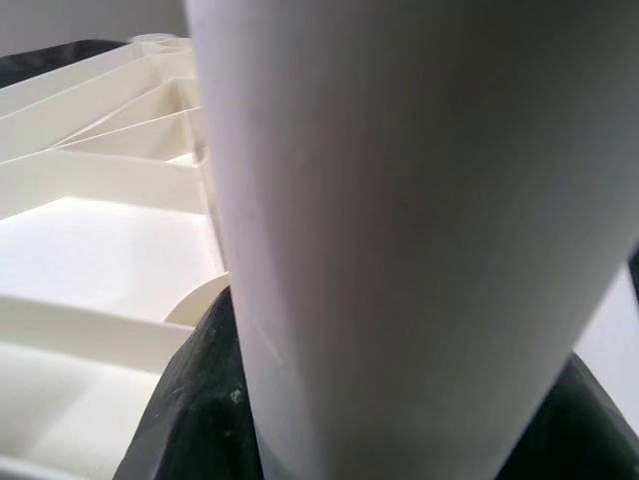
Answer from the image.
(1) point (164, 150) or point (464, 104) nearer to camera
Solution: point (464, 104)
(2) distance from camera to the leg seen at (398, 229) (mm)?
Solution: 48
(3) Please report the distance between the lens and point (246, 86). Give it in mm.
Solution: 48
